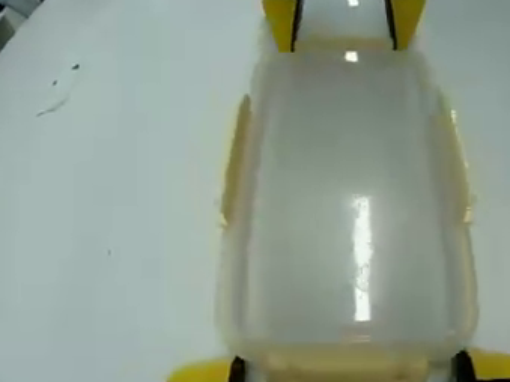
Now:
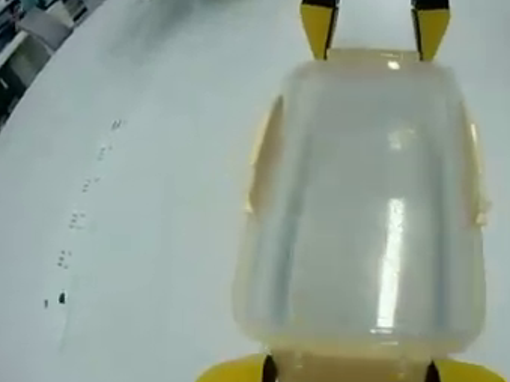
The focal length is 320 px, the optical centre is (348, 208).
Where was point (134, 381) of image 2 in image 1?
[140, 69]
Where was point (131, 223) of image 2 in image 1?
[157, 3]
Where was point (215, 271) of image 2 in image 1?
out of view
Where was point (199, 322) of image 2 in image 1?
[214, 16]
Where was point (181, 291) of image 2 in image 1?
[200, 9]
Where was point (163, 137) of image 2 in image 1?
out of view
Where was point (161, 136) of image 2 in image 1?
out of view
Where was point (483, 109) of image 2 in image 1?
out of view
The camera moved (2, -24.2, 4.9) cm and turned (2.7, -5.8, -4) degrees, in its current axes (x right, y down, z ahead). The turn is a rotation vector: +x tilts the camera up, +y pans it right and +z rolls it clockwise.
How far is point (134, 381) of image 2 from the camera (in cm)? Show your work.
Match in image 1: (140, 69)
Lens distortion: too large to triangulate
Depth by eye ≈ 17.2 cm
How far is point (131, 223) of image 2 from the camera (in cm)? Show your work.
Match in image 1: (157, 3)
Lens distortion: too large to triangulate
Depth by eye ≈ 23.3 cm
